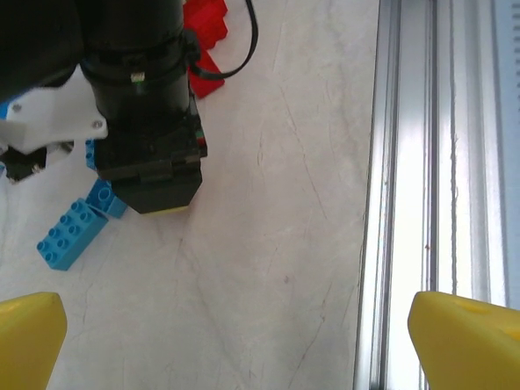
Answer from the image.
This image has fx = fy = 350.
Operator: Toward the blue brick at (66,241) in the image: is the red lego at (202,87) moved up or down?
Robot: Down.
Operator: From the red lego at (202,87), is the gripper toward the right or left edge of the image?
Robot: Right.
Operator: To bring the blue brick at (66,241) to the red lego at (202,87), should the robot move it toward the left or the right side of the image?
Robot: Right.
